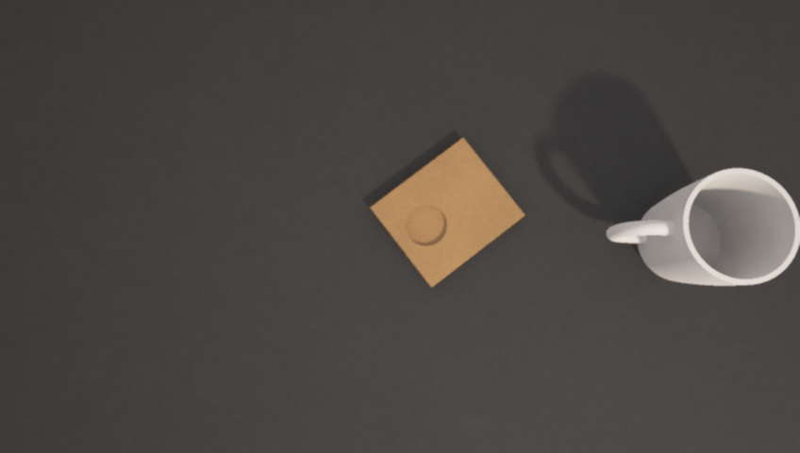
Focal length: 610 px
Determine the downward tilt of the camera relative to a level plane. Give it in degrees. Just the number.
83
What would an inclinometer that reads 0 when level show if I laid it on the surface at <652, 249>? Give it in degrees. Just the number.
86
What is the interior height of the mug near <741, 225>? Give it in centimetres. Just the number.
9
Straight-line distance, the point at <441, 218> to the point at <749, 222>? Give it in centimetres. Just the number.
23
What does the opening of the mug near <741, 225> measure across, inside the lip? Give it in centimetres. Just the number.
7
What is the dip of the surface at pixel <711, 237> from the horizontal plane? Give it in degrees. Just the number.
0
